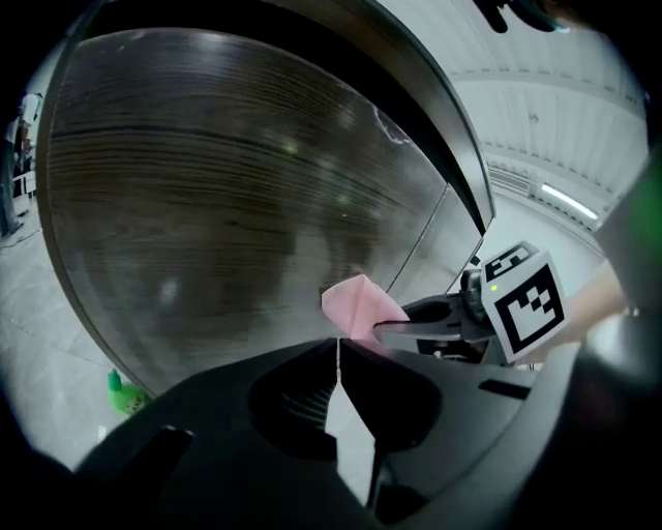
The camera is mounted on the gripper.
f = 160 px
Q: Report the depth value at the spot at pixel (288, 167). [metres]
A: 0.086
Q: Tell me how far into the scene the spot at pixel (226, 263) sits, measured from the camera. [metres]
A: 0.099
Q: Let me know whether the spot at pixel (324, 392) is farther from the camera than 0.037 m. Write 1 for yes and 0 for no.
A: 1
Q: what's the real distance the spot at pixel (297, 245) to the spot at pixel (324, 392)
[metres]
A: 0.104
Q: Say the depth of the spot at pixel (221, 301). [metres]
A: 0.113
Q: For this image, is the spot at pixel (297, 245) less than 0.06 m away from the camera? Write 1 for yes and 0 for no.
A: 0
Q: what's the real distance the spot at pixel (288, 167) to the spot at pixel (275, 237)
[metres]
A: 0.048
Q: How far from the camera would you say the spot at pixel (375, 123) is (metres)?
A: 0.091
